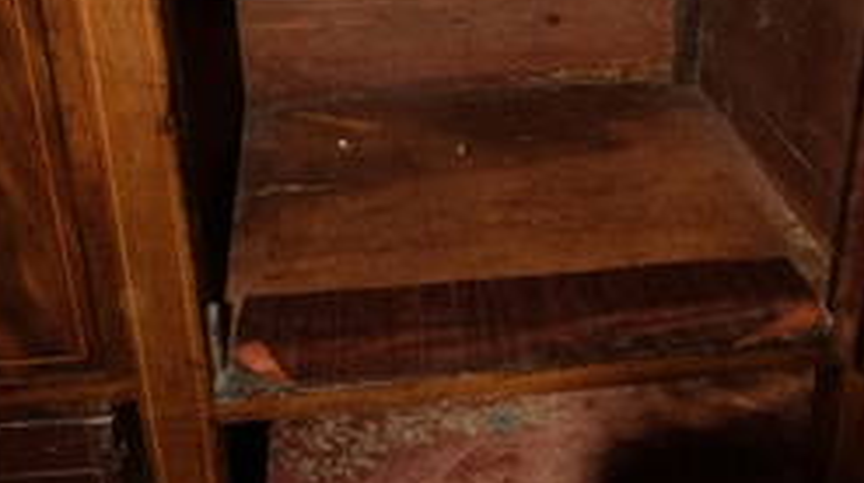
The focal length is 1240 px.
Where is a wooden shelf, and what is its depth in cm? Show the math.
Position in the image: (512, 246)
Edges: (239, 246), (813, 239)
Span in the image = √((813 - 239)² + (246 - 239)²) = 574 px
True span ≈ 43.7 cm
Depth = focal length · true span / span in the image = 1240 · 43.7 / 574 = 94.4 cm
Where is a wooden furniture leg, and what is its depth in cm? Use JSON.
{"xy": [159, 257], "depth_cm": 75.7}
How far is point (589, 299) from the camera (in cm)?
87.6
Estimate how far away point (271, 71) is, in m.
1.222
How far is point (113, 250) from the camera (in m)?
0.753
